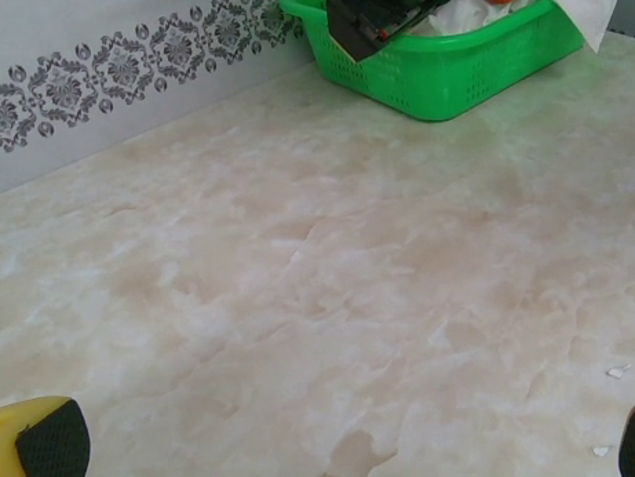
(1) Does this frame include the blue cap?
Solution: No
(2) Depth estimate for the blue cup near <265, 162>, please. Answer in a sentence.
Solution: I don't see the blue cup anywhere in the frame.
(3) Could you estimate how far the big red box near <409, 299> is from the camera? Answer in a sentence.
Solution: I can't find the big red box in this picture.
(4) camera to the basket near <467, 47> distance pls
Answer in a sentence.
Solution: The estimated depth of the basket near <467, 47> from the camera is 0.450 m.
